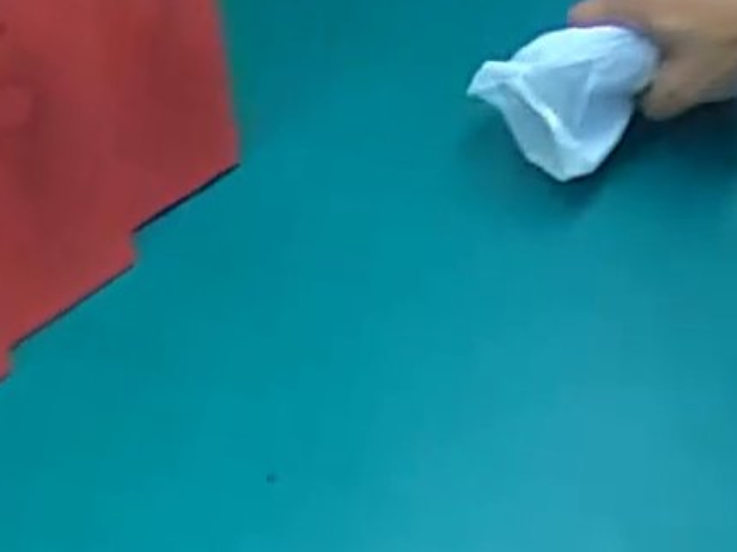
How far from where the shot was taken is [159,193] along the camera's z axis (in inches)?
21.78

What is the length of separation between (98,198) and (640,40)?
0.266 meters

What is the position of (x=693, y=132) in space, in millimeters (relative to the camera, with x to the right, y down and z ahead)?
(160, -71, 589)

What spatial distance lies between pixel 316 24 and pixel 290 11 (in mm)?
34

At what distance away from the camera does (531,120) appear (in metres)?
0.559

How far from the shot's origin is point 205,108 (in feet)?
1.833

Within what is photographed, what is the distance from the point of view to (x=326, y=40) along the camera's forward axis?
45.94 inches

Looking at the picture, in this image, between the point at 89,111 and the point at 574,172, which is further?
the point at 574,172

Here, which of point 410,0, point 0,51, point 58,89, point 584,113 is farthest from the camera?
point 410,0

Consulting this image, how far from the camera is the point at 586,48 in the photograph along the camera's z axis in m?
0.573

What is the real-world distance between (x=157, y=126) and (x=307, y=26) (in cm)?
63.5

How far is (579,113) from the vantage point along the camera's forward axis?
57.0 centimetres

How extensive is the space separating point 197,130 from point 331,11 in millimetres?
596

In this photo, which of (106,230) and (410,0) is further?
(410,0)

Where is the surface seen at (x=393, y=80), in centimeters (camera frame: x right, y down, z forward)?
(2.6, -20.3, 122.6)

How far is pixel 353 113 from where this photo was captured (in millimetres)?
1237

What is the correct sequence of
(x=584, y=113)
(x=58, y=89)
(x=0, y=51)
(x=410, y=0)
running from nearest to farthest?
1. (x=0, y=51)
2. (x=58, y=89)
3. (x=584, y=113)
4. (x=410, y=0)

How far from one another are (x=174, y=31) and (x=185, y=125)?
46 mm

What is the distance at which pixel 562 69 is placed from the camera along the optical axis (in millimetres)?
565

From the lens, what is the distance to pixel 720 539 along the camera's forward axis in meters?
0.697

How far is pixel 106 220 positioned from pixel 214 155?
0.067m

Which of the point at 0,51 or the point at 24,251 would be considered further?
the point at 24,251

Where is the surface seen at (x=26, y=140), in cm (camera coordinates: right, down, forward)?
(-14.1, -5.6, 48.1)
